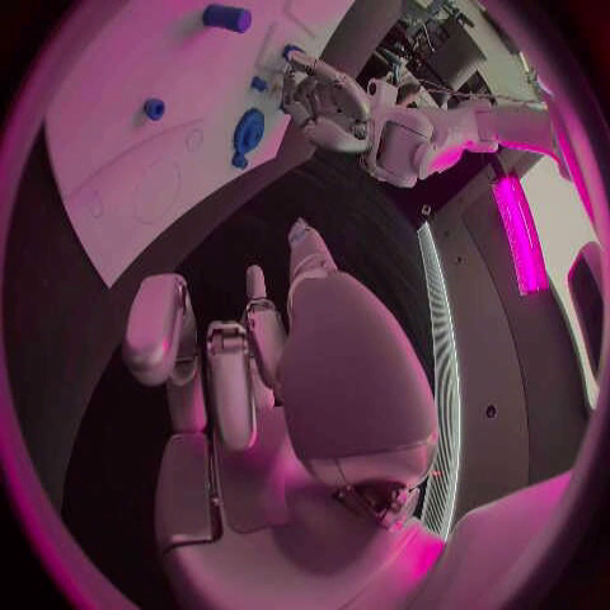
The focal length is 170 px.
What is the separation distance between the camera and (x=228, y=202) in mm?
315

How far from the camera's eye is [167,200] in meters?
0.15

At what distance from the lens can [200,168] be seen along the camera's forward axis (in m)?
0.17

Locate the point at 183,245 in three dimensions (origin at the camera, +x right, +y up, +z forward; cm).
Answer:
(-20.0, 8.0, 25.0)

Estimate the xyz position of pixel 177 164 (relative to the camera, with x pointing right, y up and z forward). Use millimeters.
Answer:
(-133, 121, 134)

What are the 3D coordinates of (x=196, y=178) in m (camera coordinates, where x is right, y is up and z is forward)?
(-0.135, 0.131, 0.177)

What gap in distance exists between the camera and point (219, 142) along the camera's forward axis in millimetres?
172

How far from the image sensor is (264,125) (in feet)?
0.76

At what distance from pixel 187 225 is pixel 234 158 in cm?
11.4

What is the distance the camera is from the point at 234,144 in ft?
0.65

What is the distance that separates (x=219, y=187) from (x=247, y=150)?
6.6cm

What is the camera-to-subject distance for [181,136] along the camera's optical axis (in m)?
0.12

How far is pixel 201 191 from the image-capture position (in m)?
0.20

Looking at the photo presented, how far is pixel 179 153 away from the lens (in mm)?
128
